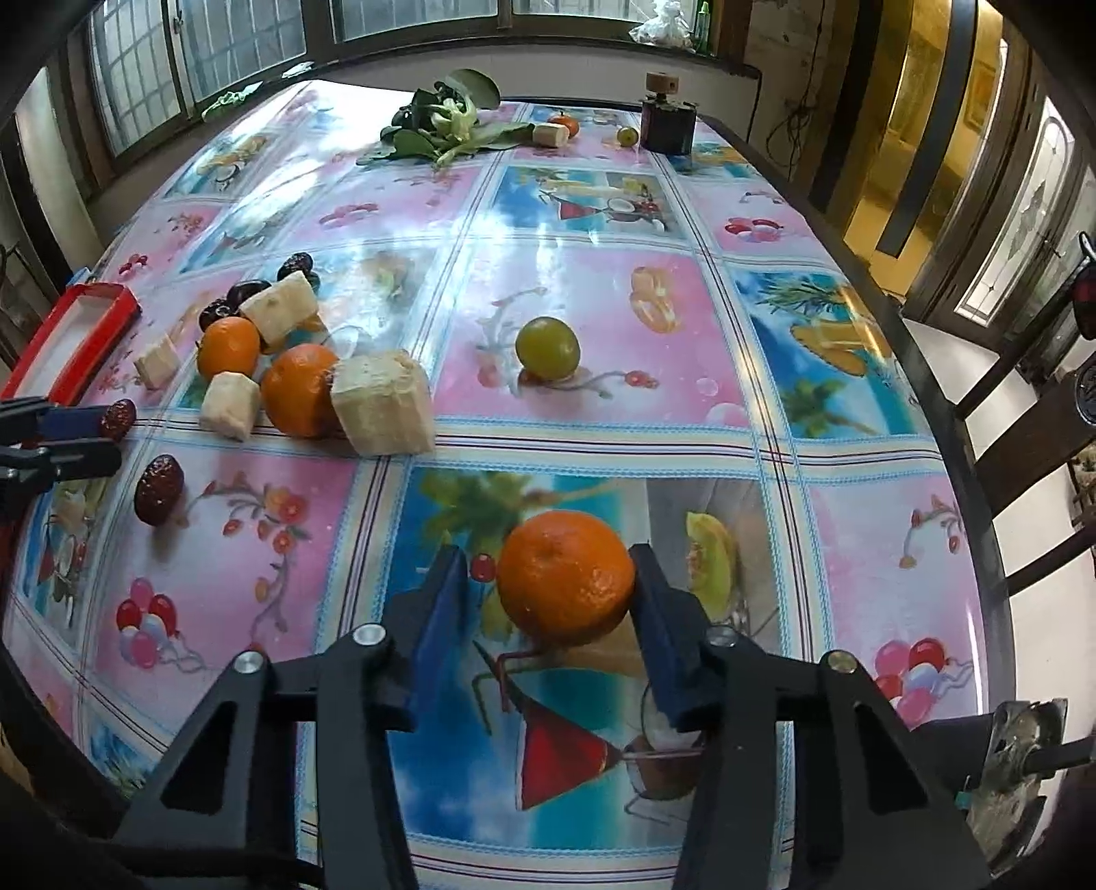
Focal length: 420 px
camera depth of the dark jar: 12.2 inches.
measured depth of the orange: 3.6 inches.
the orange est. width: 1.3 inches.
required jaw opening for the green fruit: 1.0 inches.
